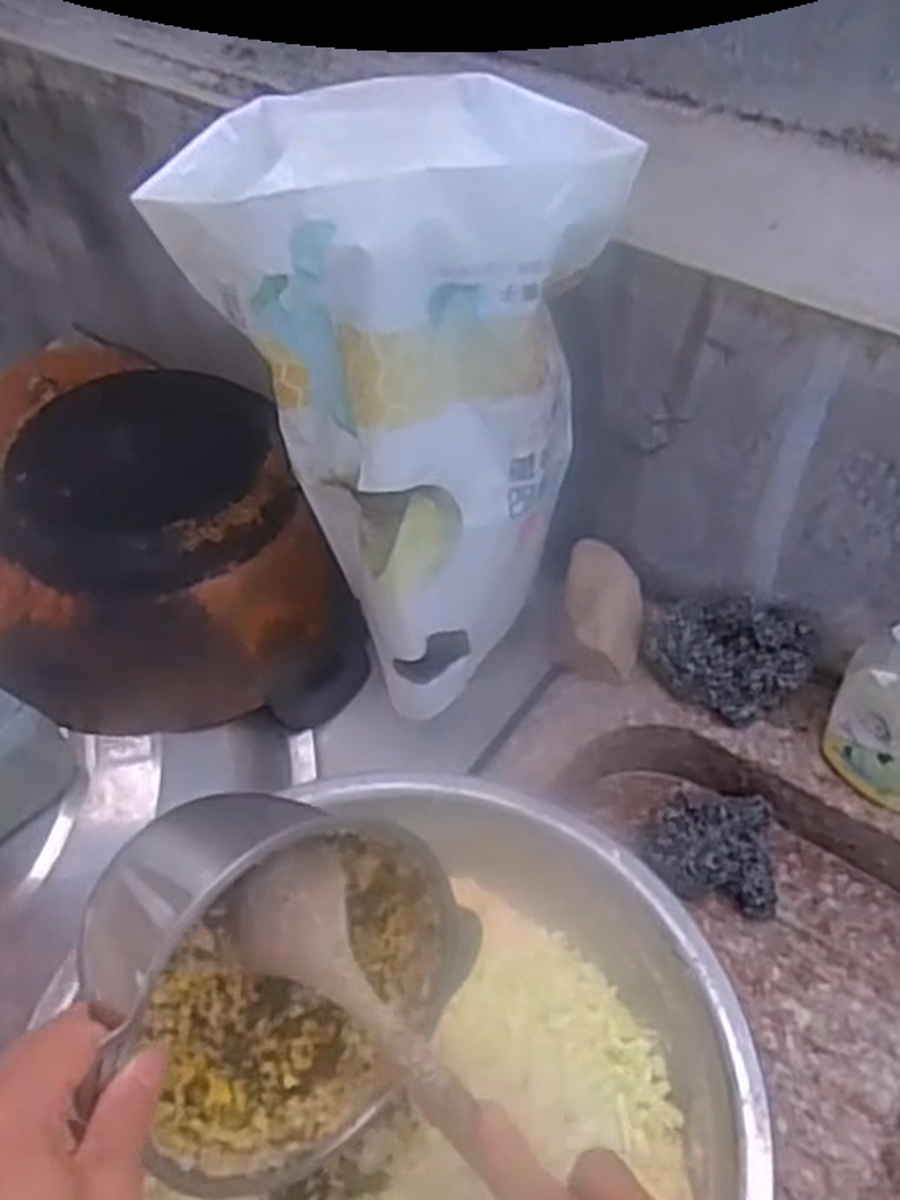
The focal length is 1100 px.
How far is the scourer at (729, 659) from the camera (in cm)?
80.2
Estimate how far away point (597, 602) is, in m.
0.812
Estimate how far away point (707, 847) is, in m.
0.772
